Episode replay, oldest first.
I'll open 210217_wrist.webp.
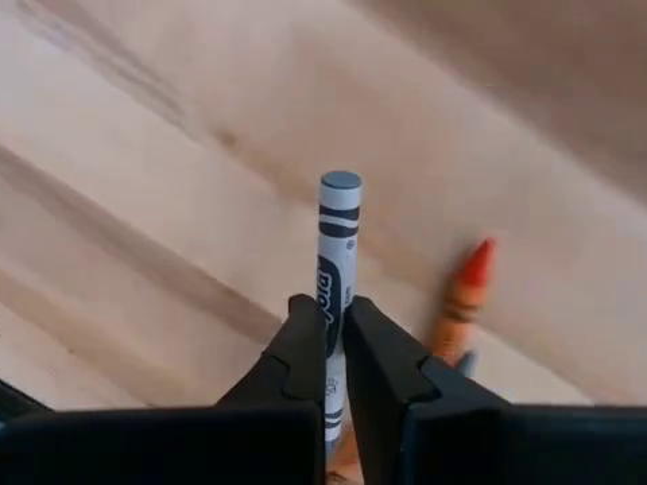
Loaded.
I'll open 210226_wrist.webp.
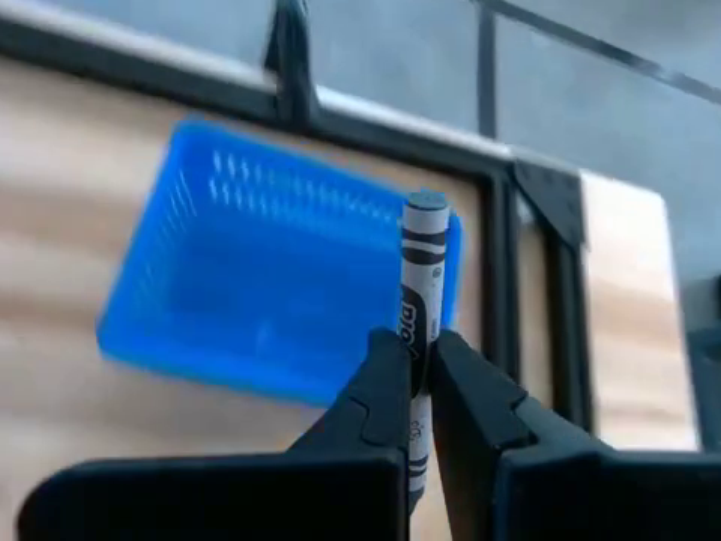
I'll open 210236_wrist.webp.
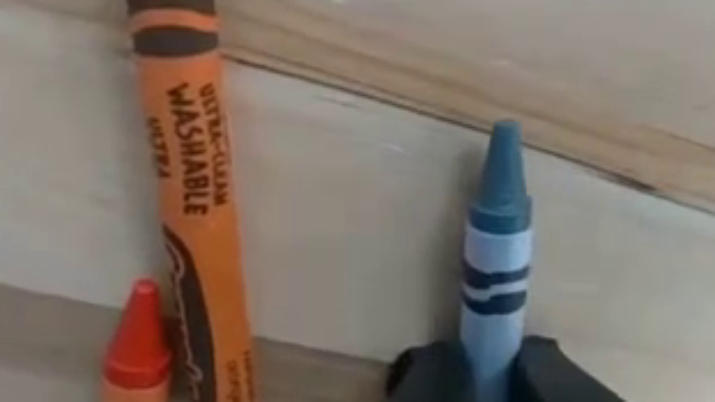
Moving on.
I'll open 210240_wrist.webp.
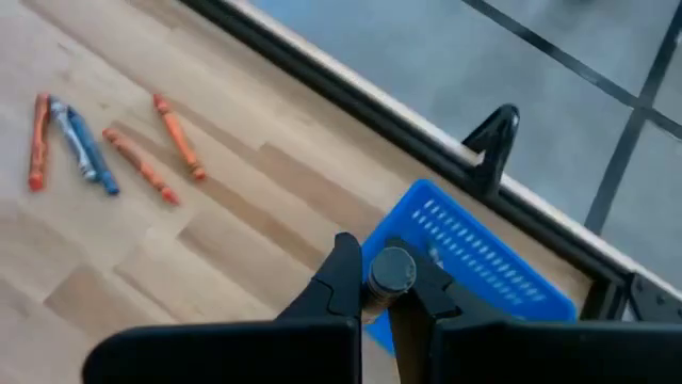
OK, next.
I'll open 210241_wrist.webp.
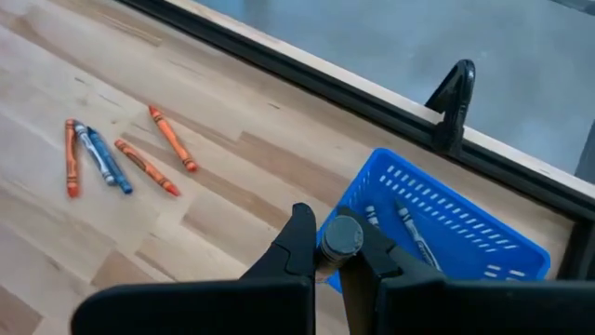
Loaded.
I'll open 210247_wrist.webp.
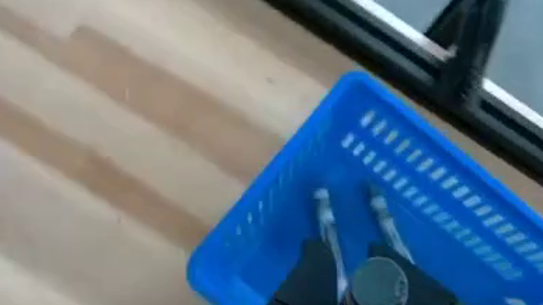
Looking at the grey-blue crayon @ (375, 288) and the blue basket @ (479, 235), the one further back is the blue basket.
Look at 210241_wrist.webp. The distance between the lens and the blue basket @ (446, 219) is 27.1 cm.
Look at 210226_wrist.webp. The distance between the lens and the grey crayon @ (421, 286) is 9.3 cm.
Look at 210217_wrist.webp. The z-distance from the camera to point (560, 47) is 10.6 cm.
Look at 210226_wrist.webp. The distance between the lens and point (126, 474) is 3.5 cm.
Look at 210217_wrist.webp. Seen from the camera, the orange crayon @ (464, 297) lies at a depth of 12.7 cm.
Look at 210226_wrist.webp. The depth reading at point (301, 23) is 28.6 cm.
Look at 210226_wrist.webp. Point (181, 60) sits 29.2 cm from the camera.
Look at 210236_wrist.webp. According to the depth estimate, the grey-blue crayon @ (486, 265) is 8.7 cm from the camera.
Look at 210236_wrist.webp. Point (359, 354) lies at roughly 9.8 cm from the camera.
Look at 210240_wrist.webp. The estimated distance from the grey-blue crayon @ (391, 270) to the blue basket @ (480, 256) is 23.6 cm.
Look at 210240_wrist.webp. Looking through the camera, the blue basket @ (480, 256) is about 28.6 cm away.
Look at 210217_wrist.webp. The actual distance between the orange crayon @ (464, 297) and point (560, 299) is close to 2.9 cm.
